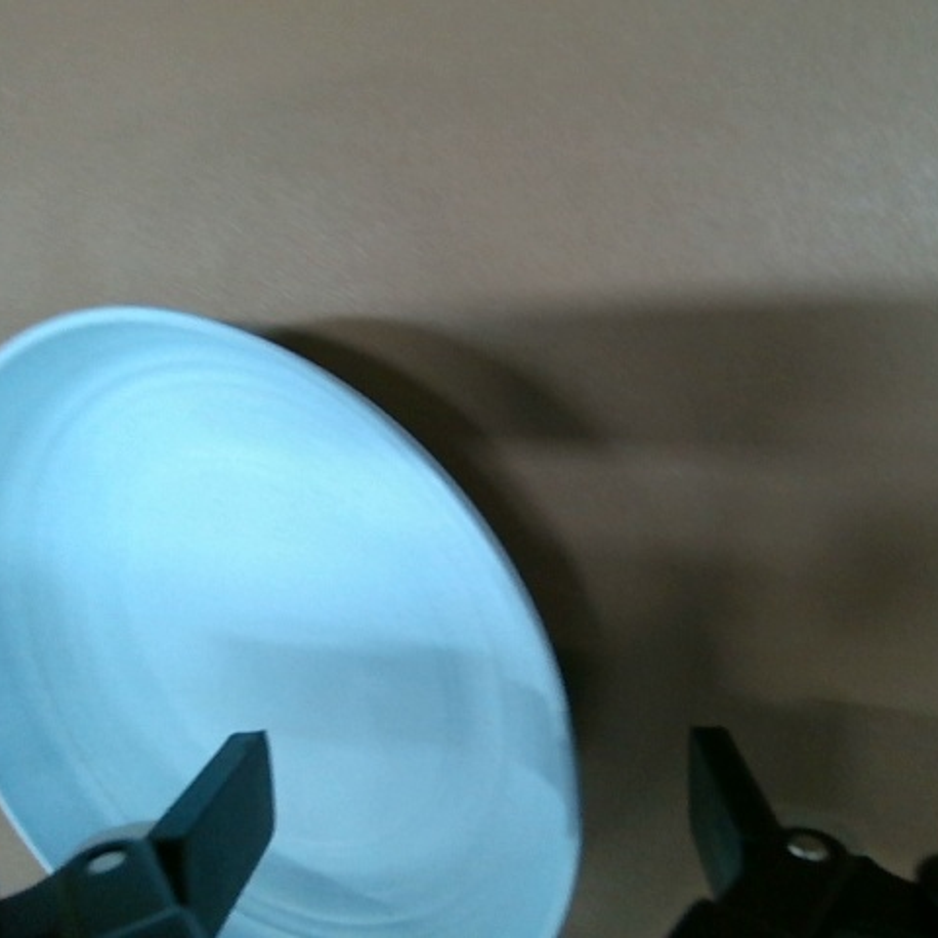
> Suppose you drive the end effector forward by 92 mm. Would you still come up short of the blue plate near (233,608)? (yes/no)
No
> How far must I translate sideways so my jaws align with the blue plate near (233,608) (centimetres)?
Left 7 cm
